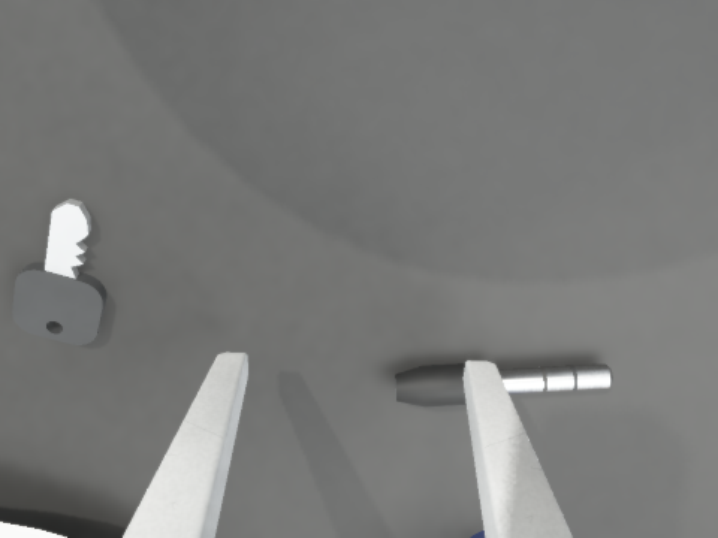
Next, the distance between pixel 262,132 and the key at 62,284.
Options: 1.2 inches | 0.6 inches | 2.4 inches | 4.8 inches
2.4 inches
Compute the depth of the key at 62,284 in camera coordinates.
Options: 12.3 inches | 6.0 inches
6.0 inches
Tell me which of the plug at 450,392 and pixel 235,519 is more distant from the lens.
Options: pixel 235,519 | the plug at 450,392
pixel 235,519
